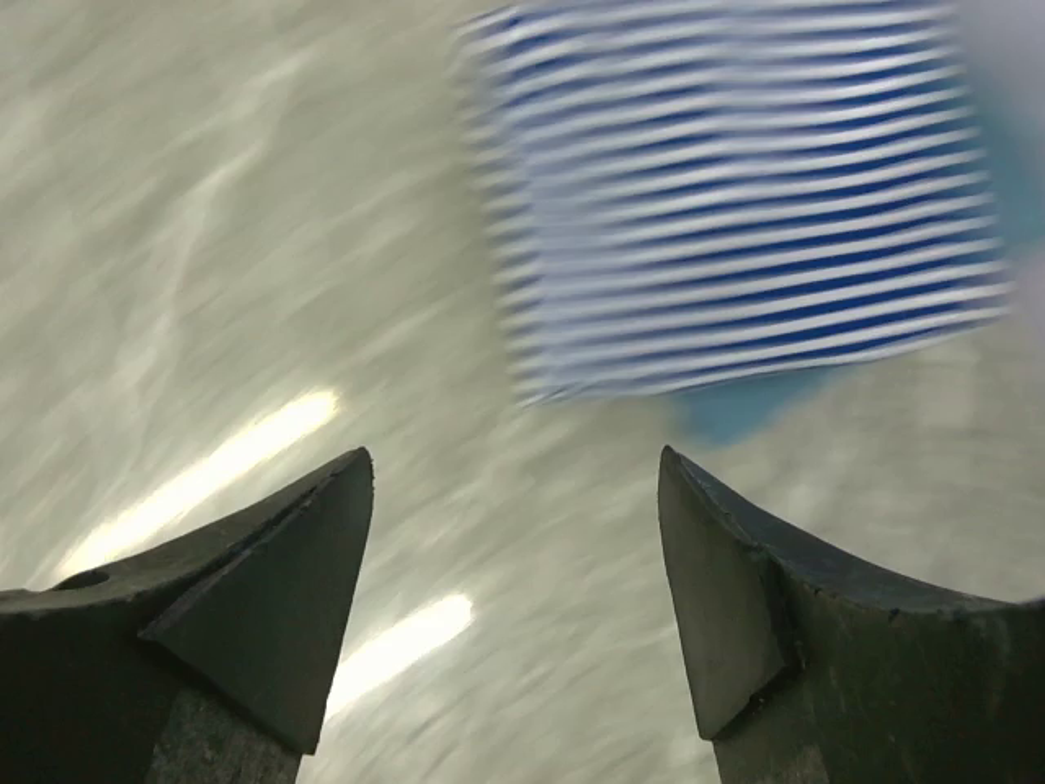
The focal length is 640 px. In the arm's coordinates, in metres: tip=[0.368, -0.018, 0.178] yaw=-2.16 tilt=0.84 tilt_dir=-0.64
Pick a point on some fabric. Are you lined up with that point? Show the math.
Fabric: pixel (738, 188)
Going straight down, the gripper lands at: (509, 412)
Gap right in the image ≈ 0.100 m
Gap up in the image ≈ 0.101 m
Image right, in the arm's axes = (cos(yaw), sin(yaw)) = (cos(-2.16), sin(-2.16)) = (-0.556, -0.831)
Image up, in the arm's axes = (-sin(yaw), cos(yaw)) = (0.831, -0.556)
Move = gap right · image right + gap up · image up = 0.100 · (-0.556, -0.831) + 0.101 · (0.831, -0.556) = (0.028, -0.139) m
Goal = tip + move = (0.368, -0.018) + (0.028, -0.139) = (0.396, -0.157) m
Distance to move = √(0.028² + (-0.139)²) = 0.142 m
Lined up (within 0.02 m)? 0.142 ≥ 0.02, so no
